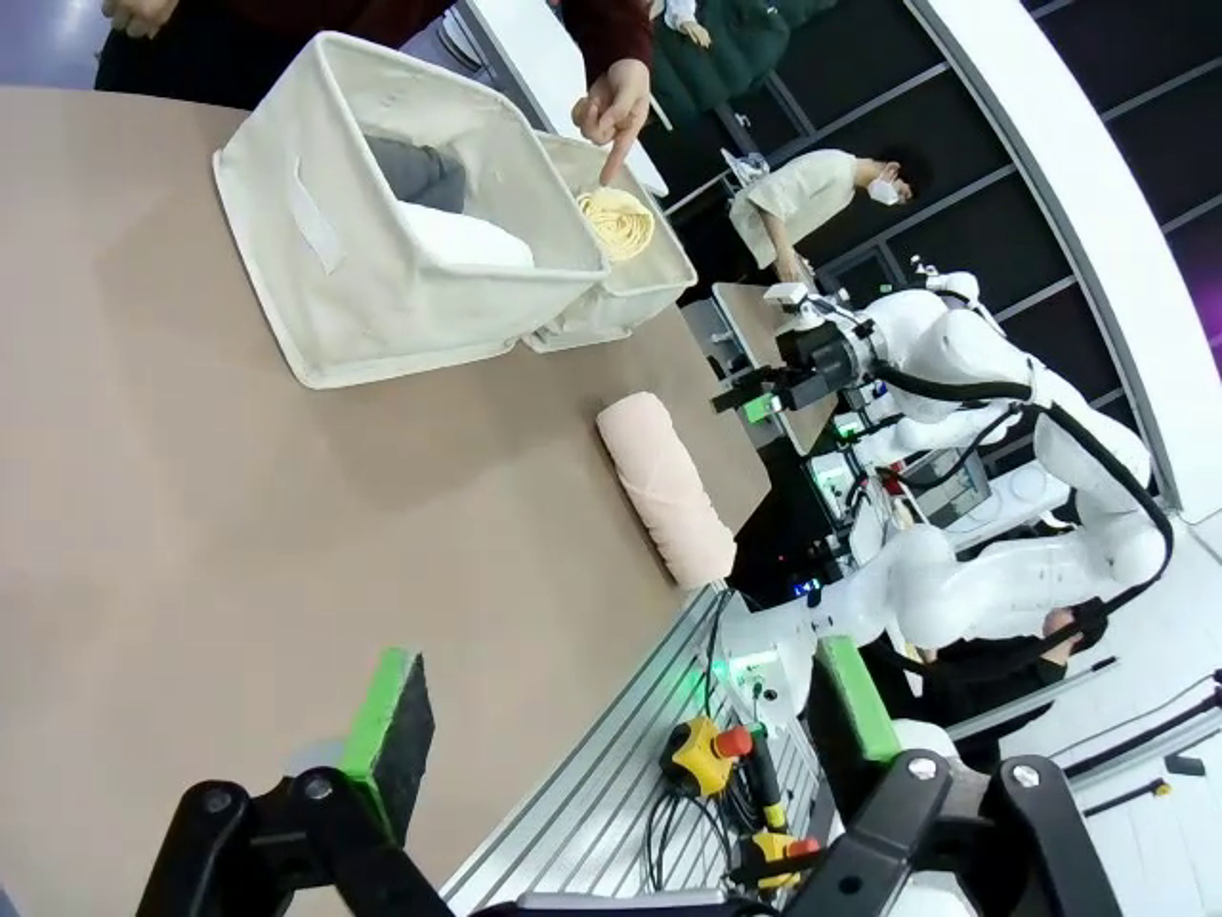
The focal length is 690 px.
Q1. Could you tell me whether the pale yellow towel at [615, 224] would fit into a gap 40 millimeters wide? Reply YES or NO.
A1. NO

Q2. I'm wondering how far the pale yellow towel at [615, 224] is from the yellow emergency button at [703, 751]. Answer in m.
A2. 0.624

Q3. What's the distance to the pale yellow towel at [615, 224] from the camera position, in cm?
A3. 65.2

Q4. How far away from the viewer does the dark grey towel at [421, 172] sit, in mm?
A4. 540

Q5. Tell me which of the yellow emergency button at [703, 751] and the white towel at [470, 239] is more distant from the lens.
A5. yellow emergency button

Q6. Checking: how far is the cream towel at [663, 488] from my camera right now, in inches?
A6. 28.0

